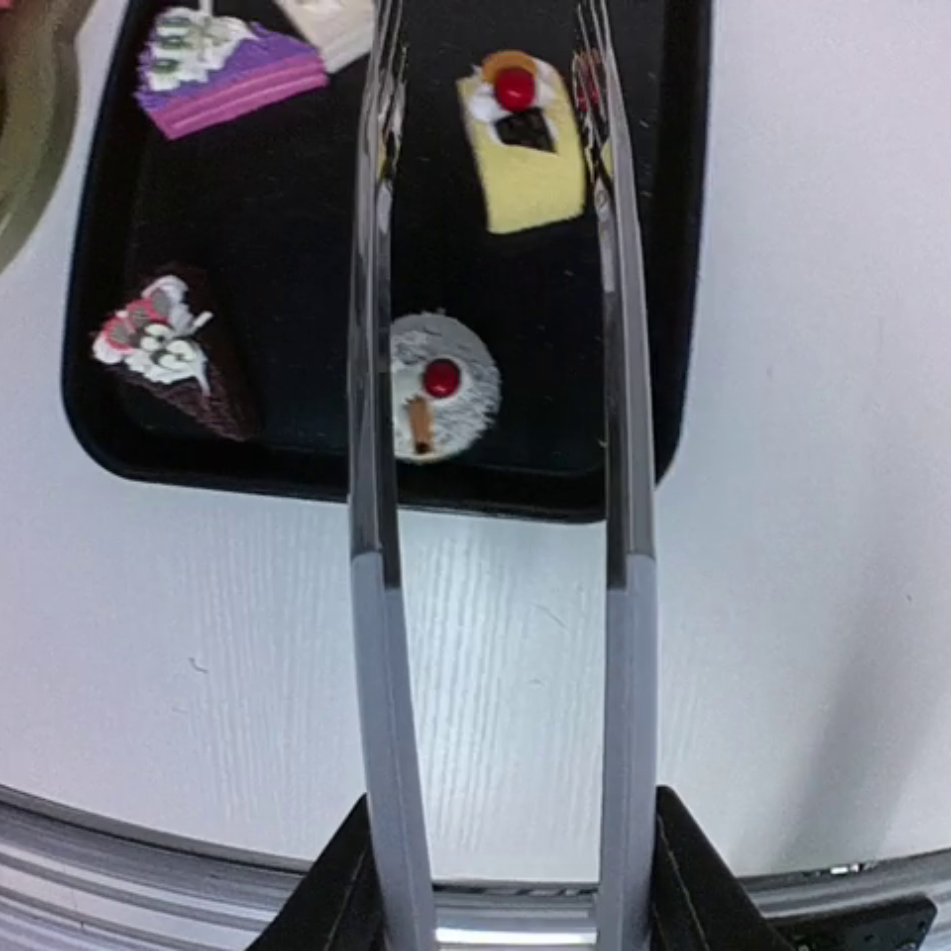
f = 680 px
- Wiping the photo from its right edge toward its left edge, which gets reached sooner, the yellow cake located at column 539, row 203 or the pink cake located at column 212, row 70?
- the yellow cake
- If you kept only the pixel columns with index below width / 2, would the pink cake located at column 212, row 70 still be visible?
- yes
